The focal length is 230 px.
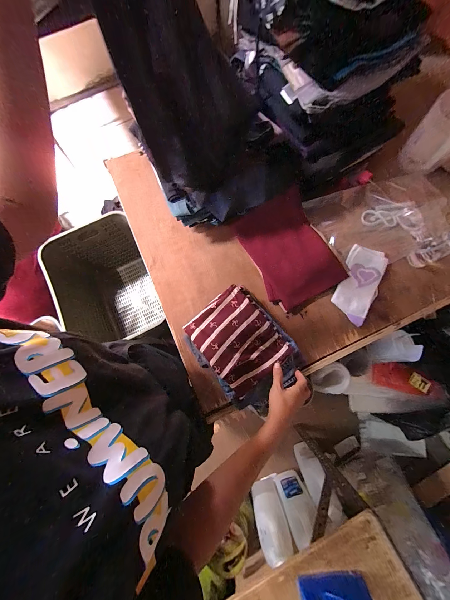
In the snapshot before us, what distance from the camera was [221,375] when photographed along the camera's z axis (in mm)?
503

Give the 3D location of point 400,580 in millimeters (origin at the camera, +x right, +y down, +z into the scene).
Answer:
(436, 695, 572)

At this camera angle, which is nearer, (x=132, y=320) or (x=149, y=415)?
(x=149, y=415)

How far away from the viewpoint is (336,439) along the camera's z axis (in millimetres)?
1191

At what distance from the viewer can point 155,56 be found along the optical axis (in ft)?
1.779

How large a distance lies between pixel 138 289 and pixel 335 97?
114.3cm

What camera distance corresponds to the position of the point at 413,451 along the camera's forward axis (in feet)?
3.815

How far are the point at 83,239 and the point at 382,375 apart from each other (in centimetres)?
142.0

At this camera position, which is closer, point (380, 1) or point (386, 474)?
point (380, 1)

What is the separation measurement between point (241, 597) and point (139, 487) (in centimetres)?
71.8

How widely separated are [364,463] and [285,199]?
46.16 inches

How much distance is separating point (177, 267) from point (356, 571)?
91.9 cm

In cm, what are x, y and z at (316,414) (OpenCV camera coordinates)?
(47.6, 60.1, 120.6)

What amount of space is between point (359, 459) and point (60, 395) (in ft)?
4.375

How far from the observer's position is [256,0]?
1.451ft

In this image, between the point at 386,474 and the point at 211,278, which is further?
the point at 386,474

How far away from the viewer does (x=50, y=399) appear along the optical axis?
191 mm

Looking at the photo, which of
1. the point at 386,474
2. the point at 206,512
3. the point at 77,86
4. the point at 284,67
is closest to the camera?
the point at 206,512

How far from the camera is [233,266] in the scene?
628 mm

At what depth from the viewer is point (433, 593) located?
63.4 cm

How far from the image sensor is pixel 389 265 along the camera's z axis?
0.607 m

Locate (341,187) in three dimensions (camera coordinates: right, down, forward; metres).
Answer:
(0.343, -0.332, 0.679)

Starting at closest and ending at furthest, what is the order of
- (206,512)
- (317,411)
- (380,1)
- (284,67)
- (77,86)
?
(206,512) → (380,1) → (284,67) → (317,411) → (77,86)
